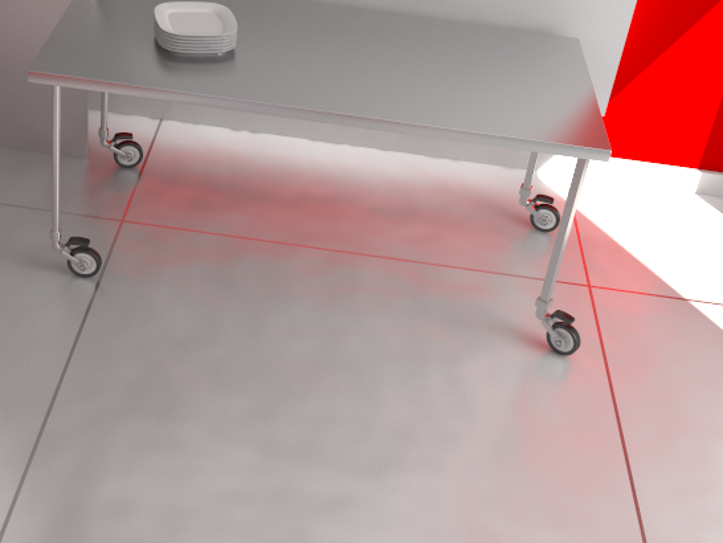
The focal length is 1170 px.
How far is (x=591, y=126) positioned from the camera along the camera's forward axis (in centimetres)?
319

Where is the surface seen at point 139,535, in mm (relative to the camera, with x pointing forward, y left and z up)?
(2718, 508, -602)

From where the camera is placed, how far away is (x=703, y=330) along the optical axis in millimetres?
3682

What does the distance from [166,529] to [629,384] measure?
1412mm

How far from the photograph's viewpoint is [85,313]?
131 inches

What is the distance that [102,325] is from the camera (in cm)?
329

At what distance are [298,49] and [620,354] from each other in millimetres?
1299

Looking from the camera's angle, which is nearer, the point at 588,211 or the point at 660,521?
the point at 660,521

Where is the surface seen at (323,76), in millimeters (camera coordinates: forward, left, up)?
(3221, 104, 541)

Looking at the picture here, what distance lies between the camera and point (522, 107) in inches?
127

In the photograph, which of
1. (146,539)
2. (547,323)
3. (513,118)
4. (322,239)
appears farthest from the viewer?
(322,239)

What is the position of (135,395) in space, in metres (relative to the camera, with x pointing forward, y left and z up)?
(3.08, 0.59, -0.32)

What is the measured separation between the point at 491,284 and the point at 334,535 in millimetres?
1181

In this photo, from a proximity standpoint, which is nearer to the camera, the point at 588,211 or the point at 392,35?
the point at 392,35

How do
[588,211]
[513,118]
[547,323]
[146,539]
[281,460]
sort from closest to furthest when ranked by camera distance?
[146,539] < [281,460] < [513,118] < [547,323] < [588,211]

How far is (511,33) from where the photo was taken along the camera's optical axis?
3632mm

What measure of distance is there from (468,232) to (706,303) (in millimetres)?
783

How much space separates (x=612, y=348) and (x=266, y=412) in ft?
3.57

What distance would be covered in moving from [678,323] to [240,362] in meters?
1.38

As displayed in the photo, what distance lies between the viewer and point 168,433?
299 cm

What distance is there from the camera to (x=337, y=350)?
11.0 feet

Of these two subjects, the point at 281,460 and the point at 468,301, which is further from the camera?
the point at 468,301

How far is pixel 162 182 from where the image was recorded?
393 cm
